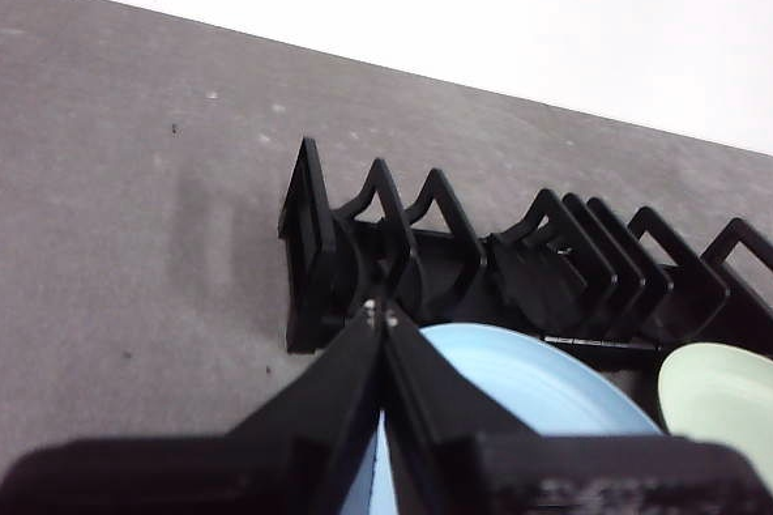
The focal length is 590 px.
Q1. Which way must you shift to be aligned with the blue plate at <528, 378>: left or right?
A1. right

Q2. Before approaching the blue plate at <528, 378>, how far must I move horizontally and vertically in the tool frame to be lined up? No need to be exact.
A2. right by 0.09 meters; down by 0.17 meters

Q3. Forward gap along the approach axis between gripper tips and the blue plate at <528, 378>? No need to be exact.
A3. approximately 0.21 meters

